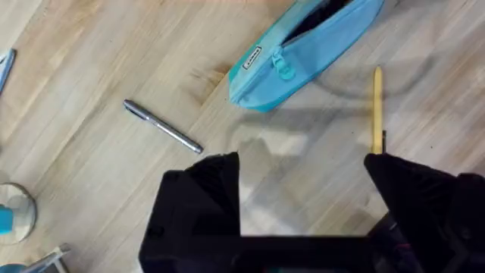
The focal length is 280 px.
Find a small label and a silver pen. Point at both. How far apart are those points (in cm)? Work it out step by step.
Small label: pixel (246, 64), depth ≈ 35.1 cm
Silver pen: pixel (132, 106), depth ≈ 41.6 cm
Gap across the image ≈ 17.7 cm
Depth gap = 41.6 − 35.1 = 6.5 cm
Straight-line distance = √(gap across the image² + depth gap²) = √(17.7² + 6.5²) = 18.9 cm
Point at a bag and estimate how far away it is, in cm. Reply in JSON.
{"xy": [320, 26], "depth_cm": 28.0}
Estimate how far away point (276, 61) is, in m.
0.289
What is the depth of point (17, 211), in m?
0.456
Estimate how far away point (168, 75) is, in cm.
41.3
